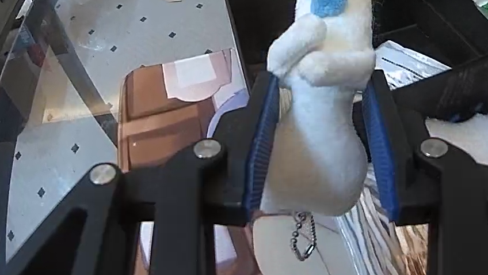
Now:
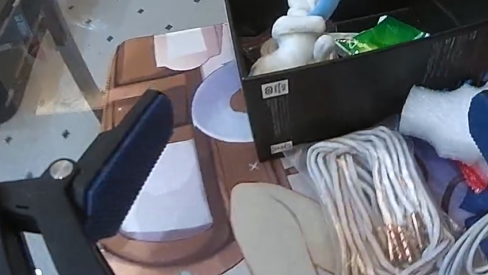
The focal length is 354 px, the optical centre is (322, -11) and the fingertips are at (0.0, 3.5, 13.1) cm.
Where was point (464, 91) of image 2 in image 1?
[476, 121]
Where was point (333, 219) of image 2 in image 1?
[354, 251]
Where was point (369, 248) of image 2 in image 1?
out of view
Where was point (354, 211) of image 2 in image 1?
[373, 242]
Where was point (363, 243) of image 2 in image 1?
[383, 272]
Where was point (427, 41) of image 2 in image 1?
[441, 76]
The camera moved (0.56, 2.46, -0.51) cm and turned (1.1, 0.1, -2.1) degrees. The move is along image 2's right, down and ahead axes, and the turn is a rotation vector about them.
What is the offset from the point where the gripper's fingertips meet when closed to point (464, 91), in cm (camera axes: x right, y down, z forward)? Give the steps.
In image 1: (476, 121)
Lens distortion: too large to triangulate
Depth ≈ 18.3 cm
Right of the camera ≈ 8.0 cm
Down from the camera ≈ 5.8 cm
Offset = (right, down, depth) − fingertips = (8.0, 5.8, 18.3) − (0.0, 3.5, 13.1) = (8.0, 2.3, 5.2) cm
If I closed now, would that point be between the fingertips? no
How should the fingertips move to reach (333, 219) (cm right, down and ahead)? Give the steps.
In image 1: (354, 251)
Lens distortion: too large to triangulate
Depth ≈ 14.4 cm
Right of the camera ≈ 0.5 cm
Down from the camera ≈ 11.0 cm
Offset = (right, down, depth) − fingertips = (0.5, 11.0, 14.4) − (0.0, 3.5, 13.1) = (0.5, 7.5, 1.3) cm
If I closed now, would that point be between the fingertips? no
